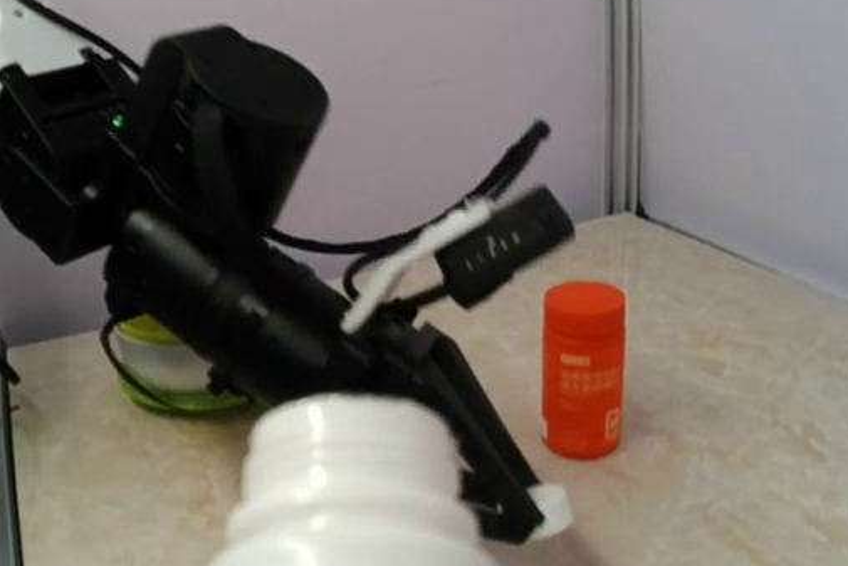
- What is the longest measurement of the orange-red bottle at (585, 340)? Use a full sentence.
- The object referred to as the orange-red bottle at (585, 340) is roughly 4.5 inches long.
- To pick up the orange-red bottle at (585, 340), how wide is it across? Use a full sentence.
- The real width of the orange-red bottle at (585, 340) is roughly 2.0 inches.
- What depth would a depth sensor at the camera report for the orange-red bottle at (585, 340)? Use a full sentence.
- The depth at the orange-red bottle at (585, 340) is 20.0 inches.
- Between the orange-red bottle at (585, 340) and the white bottle at (350, 508), how far is it? Use a full sentence.
- The vector from the white bottle at (350, 508) to the orange-red bottle at (585, 340) has a length of 18.0 inches.
